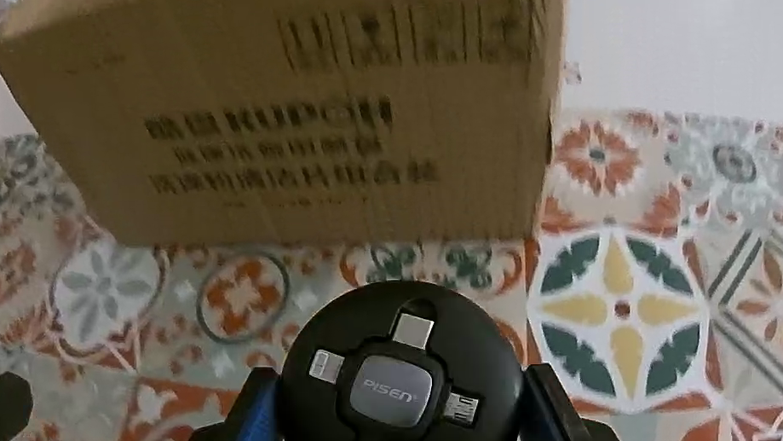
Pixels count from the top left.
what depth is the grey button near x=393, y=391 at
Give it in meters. It's 0.101 m away.
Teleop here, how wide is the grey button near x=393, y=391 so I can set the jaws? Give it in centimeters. Around 1.5 cm, I'd say.
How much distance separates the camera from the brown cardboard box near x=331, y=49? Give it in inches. I'd estimate 6.6 in.
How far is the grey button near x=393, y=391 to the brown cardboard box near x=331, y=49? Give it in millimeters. Straight line: 117 mm.
